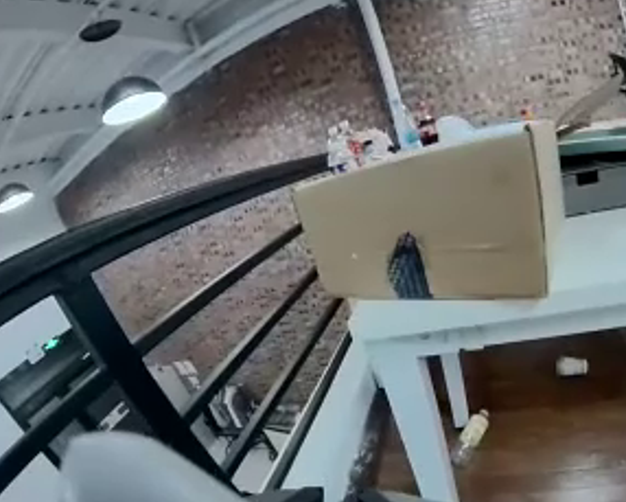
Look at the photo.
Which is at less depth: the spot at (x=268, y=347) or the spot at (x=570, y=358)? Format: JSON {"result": "spot at (x=570, y=358)"}
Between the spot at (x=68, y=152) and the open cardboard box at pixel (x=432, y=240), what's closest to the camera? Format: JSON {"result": "open cardboard box at pixel (x=432, y=240)"}
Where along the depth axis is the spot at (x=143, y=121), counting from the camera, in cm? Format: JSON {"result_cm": 402}
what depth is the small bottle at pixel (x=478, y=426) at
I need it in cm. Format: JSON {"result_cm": 87}
